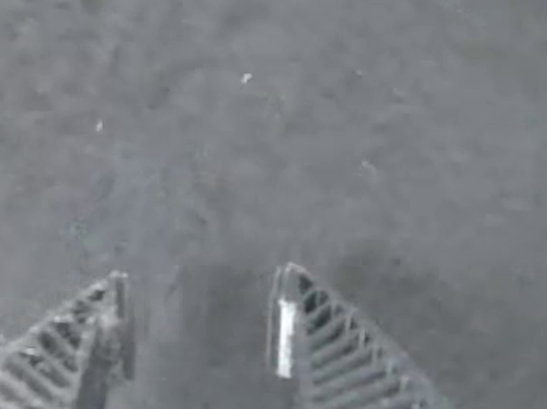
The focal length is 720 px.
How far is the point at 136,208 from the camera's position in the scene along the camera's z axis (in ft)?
0.461

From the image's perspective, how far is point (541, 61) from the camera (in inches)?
5.88

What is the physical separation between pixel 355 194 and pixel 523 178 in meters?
0.033

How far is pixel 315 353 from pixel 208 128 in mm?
53

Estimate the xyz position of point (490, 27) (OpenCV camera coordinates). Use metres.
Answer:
(0.042, -0.035, 0.149)

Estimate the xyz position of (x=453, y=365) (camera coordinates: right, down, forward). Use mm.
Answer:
(34, 31, 144)

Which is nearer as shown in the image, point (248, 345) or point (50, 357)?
point (50, 357)

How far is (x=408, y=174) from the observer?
0.477 ft

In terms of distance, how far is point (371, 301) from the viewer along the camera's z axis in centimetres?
14.3

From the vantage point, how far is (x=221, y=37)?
0.472ft

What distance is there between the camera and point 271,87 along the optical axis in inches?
5.67

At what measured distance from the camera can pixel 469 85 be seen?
148 millimetres

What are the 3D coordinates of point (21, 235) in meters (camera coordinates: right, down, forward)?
(-0.049, 0.006, 0.138)

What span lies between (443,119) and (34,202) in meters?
0.082

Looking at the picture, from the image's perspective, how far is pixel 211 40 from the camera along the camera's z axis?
0.471 feet

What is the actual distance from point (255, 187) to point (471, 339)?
0.051 meters

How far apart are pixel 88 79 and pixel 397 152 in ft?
0.205

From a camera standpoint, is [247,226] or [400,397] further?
[247,226]

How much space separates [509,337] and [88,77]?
9.6 cm

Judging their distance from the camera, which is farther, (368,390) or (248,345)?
(248,345)

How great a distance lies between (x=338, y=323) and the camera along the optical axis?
4.52 inches
